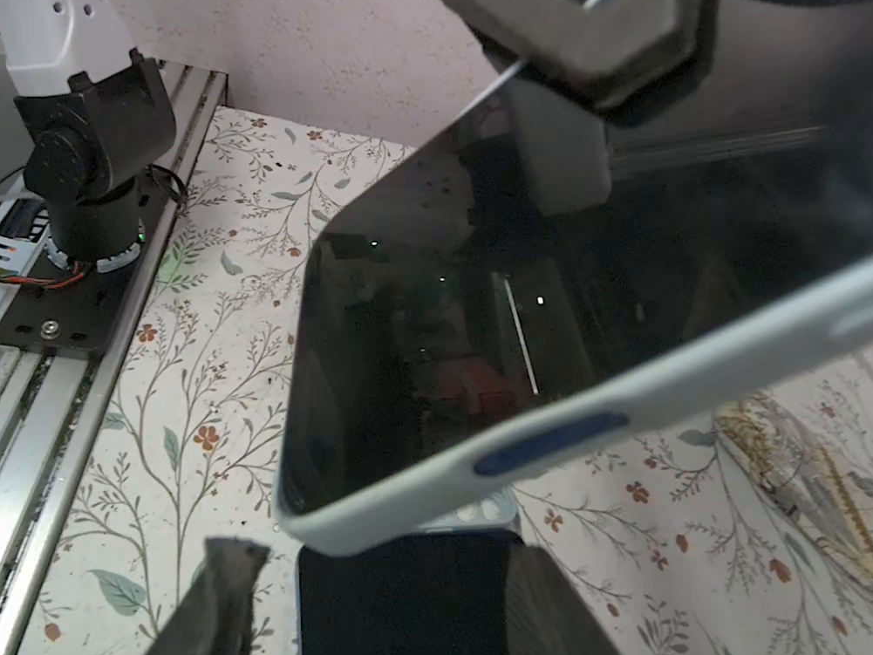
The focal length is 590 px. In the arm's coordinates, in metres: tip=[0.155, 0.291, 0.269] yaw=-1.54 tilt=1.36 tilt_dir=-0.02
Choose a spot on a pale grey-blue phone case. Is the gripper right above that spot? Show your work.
Pale grey-blue phone case: pixel (732, 354)
Spot straight below the gripper: (379, 579)
Offset right in the picture: about 0.024 m
Offset up in the picture: about -0.002 m
Picture right, in the arm's axes = (cos(yaw), sin(yaw)) = (cos(-1.54), sin(-1.54)) = (0.031, -1.000)
Picture up, in the arm's axes = (-sin(yaw), cos(yaw)) = (1.000, 0.031)
Move = offset right * picture right + offset up * picture up = 0.024 * (0.031, -1.000) + (-0.002) * (1.000, 0.031) = (-0.001, -0.024) m
Goal = tip + move = (0.155, 0.291) + (-0.001, -0.024) = (0.154, 0.267) m
Distance to move = sqrt((-0.001)^2 + (-0.024)^2) = 0.024 m
Lined up (within 0.02 m)? 0.024 >= 0.02, so no
